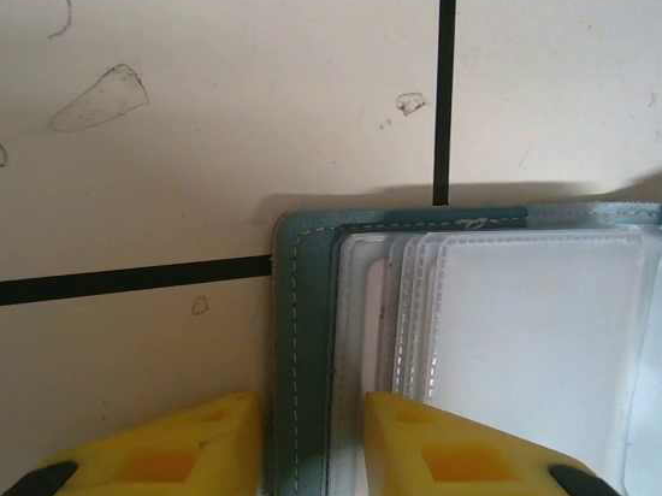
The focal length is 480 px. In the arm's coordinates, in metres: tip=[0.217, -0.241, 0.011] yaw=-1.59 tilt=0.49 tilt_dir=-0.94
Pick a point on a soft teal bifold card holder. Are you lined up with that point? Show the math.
Soft teal bifold card holder: at (308, 237)
Where the gripper would land: (311, 413)
Gap right in the image ~ -0.001 m
Gap up in the image ~ 0.036 m
Image right, in the arm's axes = (cos(yaw), sin(yaw)) = (cos(-1.59), sin(-1.59)) = (-0.019, -1.000)
Image up, in the arm's axes = (-sin(yaw), cos(yaw)) = (1.000, -0.019)
Move = gap right * image right + gap up * image up = -0.001 * (-0.019, -1.000) + 0.036 * (1.000, -0.019) = (0.036, 0.000) m
Target = tip + move = (0.217, -0.241) + (0.036, 0.000) = (0.253, -0.241) m
Length of the move = sqrt(0.036**2 + 0.000**2) = 0.036 m
Lined up (within 0.02 m)? 0.036 >= 0.02, so no
